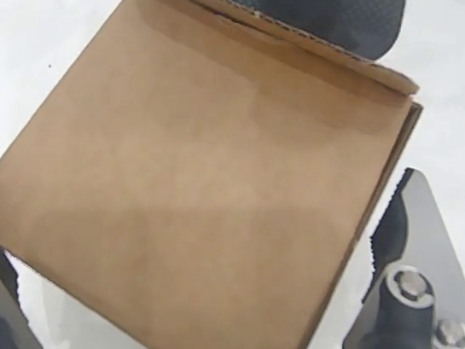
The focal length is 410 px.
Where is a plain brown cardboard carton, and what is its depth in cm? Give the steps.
Pixel: (200, 175)
Edges: (110, 320), (304, 33)
Size in pixels = sqrt((304 - 110)^2 + (320 - 33)^2) = 346 px
True size: about 8.3 cm
Depth = focal length * true size / size in pixels = 410 * 8.3 / 346 = 9.8 cm
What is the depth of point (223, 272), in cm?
8.7
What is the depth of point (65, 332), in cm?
15.5
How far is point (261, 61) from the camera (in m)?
0.105
